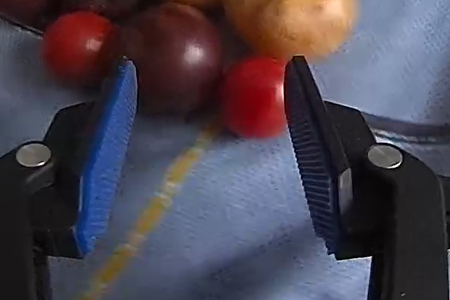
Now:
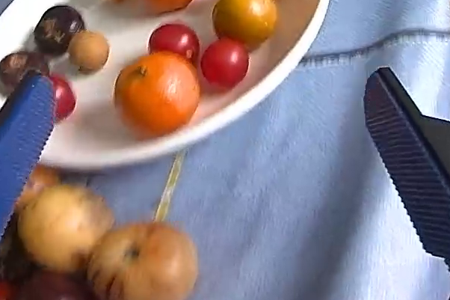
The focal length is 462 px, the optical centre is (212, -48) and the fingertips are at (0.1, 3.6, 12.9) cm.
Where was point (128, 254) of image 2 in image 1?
out of view
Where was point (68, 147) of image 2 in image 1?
out of view
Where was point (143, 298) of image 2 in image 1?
[302, 27]
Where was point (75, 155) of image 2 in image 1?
out of view
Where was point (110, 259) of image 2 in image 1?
out of view
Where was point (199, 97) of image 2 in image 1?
out of view
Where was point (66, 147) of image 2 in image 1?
out of view
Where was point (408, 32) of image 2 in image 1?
out of view
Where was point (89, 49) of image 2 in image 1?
out of view
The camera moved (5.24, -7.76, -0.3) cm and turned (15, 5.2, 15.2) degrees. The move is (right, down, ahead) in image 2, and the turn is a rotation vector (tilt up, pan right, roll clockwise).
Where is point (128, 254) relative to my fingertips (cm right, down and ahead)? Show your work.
Match in image 1: out of view, so can't triangulate
Depth ≈ 15.6 cm
Right of the camera ≈ -3.4 cm
Down from the camera ≈ 12.3 cm
From the fingertips = (right, down, depth) - fingertips = (-3.4, 12.3, 15.6) - (0.1, 3.6, 12.9) = (-3.5, 8.7, 2.7) cm
Between the fingers? no
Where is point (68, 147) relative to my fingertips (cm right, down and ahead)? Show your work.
Match in image 1: out of view, so can't triangulate
Depth ≈ 23.7 cm
Right of the camera ≈ -8.2 cm
Down from the camera ≈ 11.0 cm
From the fingertips = (right, down, depth) - fingertips = (-8.2, 11.0, 23.7) - (0.1, 3.6, 12.9) = (-8.3, 7.4, 10.8) cm
Between the fingers? no
